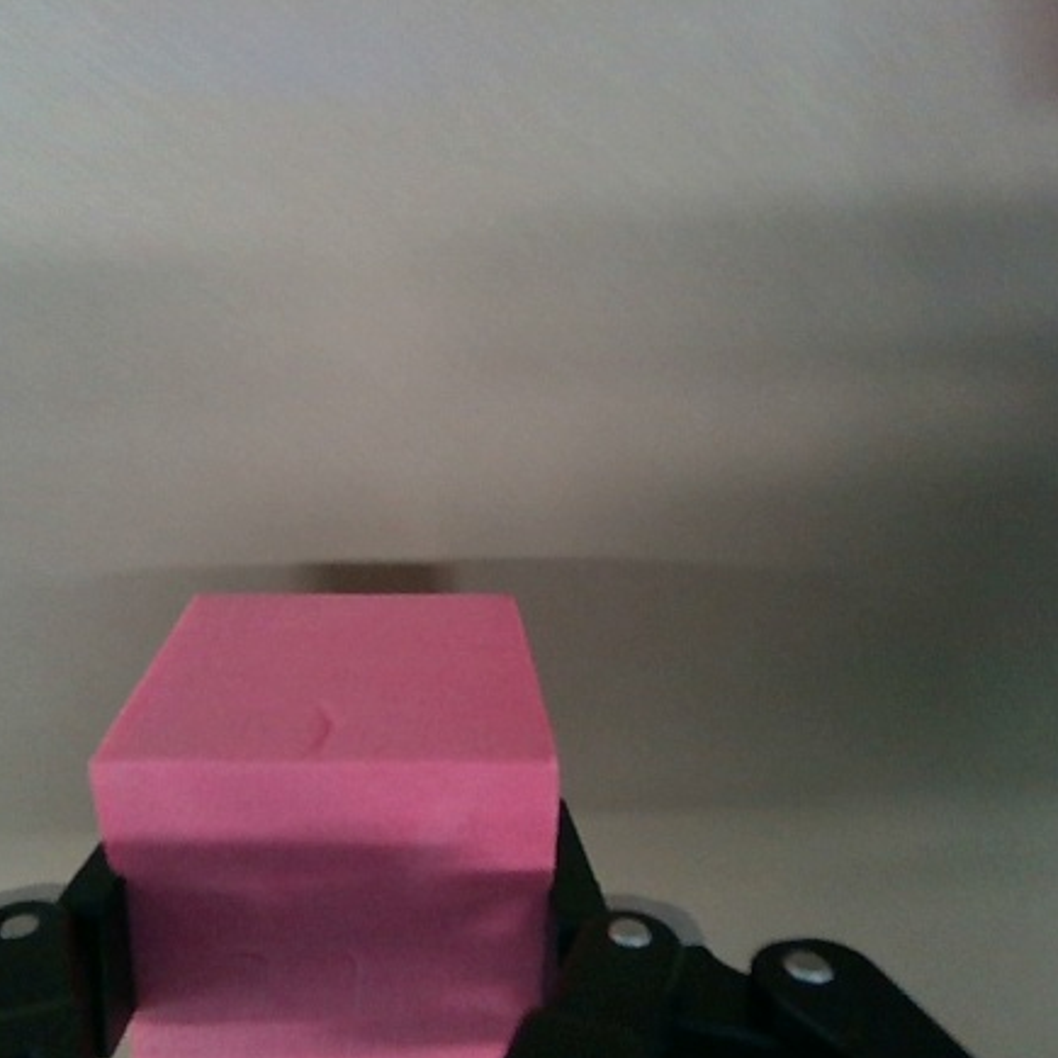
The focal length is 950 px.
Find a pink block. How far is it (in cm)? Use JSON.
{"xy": [329, 767], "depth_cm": 11.5}
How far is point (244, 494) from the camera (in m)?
0.194
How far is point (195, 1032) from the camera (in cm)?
12.6
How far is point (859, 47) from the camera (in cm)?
16.6
